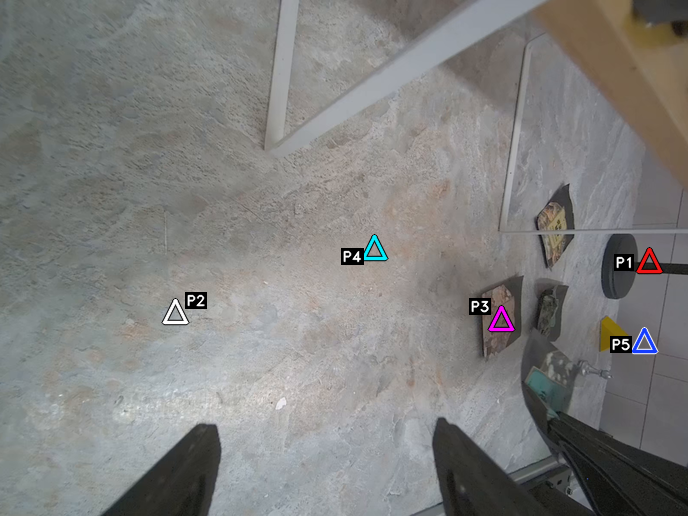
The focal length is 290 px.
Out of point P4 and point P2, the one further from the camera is point P4.
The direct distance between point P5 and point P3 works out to 0.469 m.
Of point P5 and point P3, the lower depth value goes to point P3.
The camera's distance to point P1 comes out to 0.594 m.
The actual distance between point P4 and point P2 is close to 0.152 m.
